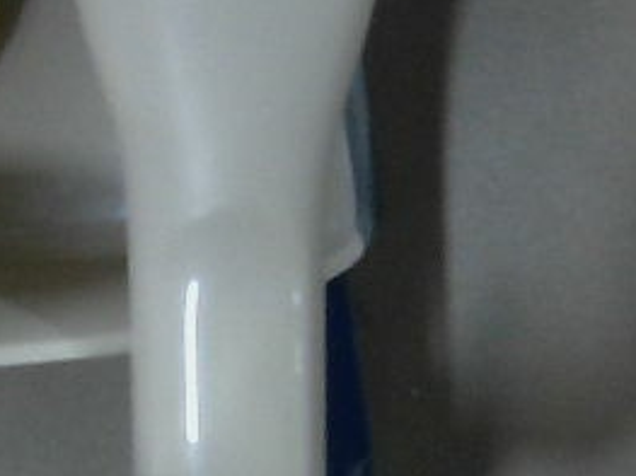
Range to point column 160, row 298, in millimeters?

130

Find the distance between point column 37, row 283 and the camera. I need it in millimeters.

174

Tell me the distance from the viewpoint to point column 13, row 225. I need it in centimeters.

18.1

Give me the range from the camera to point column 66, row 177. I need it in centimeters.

18.0

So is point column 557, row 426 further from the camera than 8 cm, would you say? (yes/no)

Yes.

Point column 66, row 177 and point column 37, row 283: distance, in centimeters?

1.8

